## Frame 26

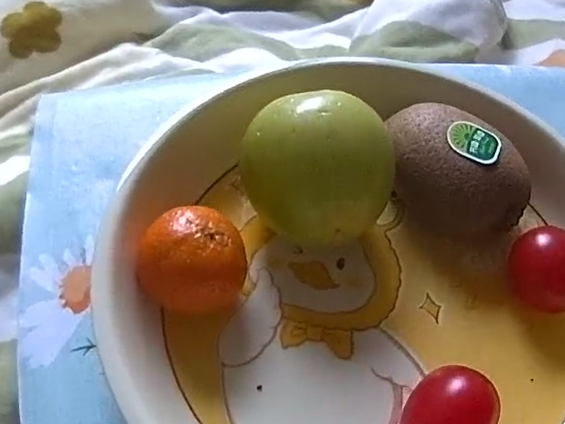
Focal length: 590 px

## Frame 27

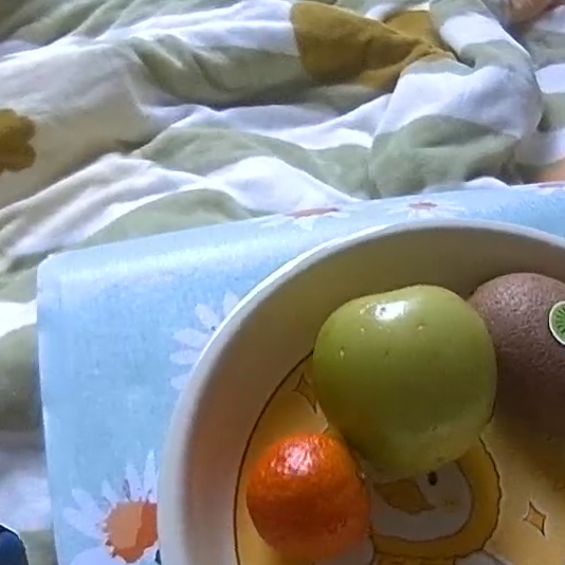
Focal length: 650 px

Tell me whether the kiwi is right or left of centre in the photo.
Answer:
right
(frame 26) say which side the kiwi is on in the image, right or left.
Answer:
right
